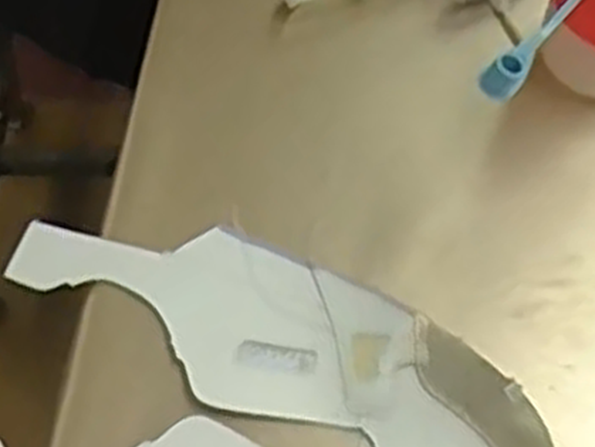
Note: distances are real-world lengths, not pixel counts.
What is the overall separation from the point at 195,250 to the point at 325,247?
0.063m

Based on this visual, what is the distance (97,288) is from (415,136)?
0.592ft

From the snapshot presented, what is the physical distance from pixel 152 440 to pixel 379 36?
0.257 metres

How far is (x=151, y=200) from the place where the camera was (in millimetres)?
495

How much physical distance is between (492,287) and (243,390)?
0.423 feet

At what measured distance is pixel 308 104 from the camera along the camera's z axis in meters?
0.535

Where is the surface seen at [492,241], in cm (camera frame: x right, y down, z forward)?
(9.3, 0.9, 49.6)

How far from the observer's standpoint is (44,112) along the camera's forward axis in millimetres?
1386

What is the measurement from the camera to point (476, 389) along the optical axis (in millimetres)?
432

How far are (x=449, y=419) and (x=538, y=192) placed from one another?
13.7 centimetres

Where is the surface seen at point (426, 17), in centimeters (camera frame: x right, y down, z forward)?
(6.9, -11.1, 56.5)

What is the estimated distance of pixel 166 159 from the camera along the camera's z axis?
1.661 feet

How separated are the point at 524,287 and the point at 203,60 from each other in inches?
7.86

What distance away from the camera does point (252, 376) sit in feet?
1.457

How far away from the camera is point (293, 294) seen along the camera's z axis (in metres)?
0.465

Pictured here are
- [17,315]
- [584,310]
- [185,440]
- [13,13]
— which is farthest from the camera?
[17,315]

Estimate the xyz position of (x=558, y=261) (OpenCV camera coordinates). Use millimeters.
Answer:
(121, 18, 487)

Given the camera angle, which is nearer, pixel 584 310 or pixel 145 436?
pixel 145 436

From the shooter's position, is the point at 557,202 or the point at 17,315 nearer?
the point at 557,202

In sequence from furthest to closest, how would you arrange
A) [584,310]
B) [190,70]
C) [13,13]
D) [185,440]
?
[13,13] → [190,70] → [584,310] → [185,440]

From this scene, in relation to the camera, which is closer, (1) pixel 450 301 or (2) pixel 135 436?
(2) pixel 135 436

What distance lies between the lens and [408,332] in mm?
448

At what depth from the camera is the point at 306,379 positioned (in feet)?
1.461
